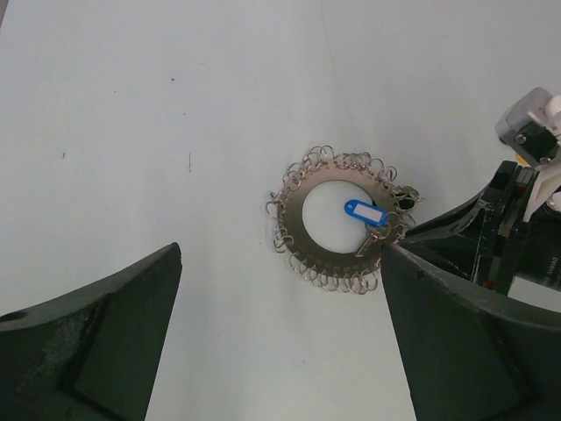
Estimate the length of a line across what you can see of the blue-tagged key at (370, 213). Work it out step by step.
Physical span ≈ 4.8 cm
Edge pixels: (345, 204), (386, 220)
Span in pixels = sqrt((386 - 345)^2 + (220 - 204)^2) = 44 px
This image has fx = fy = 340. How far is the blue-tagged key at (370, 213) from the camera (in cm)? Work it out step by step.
Depth = focal length * physical span / span in pixels = 340 * 4.8 / 44 = 37.1 cm
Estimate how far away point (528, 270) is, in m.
0.244
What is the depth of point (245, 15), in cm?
46.3
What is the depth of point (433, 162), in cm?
41.3
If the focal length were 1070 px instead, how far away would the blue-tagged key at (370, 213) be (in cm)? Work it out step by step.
Depth = focal length * physical span / span in pixels = 1070 * 4.8 / 44 = 116.7 cm
